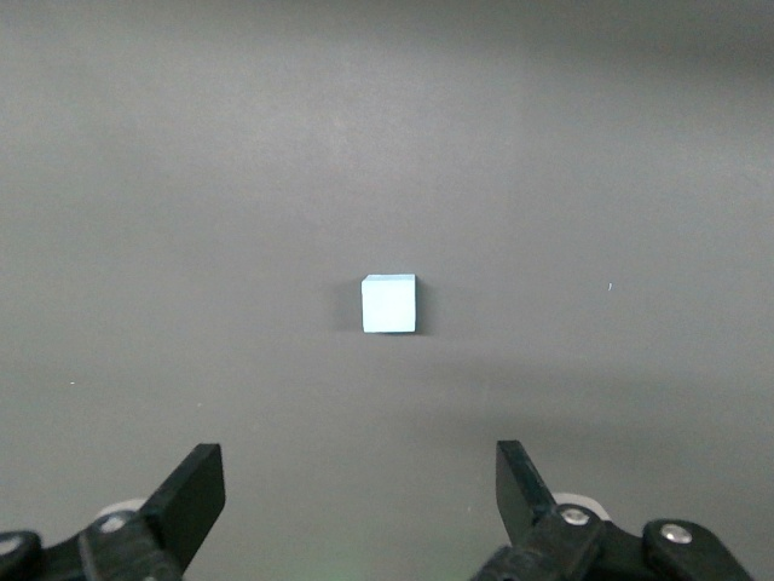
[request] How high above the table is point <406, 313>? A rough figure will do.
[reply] 54 mm
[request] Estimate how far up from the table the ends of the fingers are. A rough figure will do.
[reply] 430 mm
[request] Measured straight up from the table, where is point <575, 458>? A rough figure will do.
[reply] 0 mm
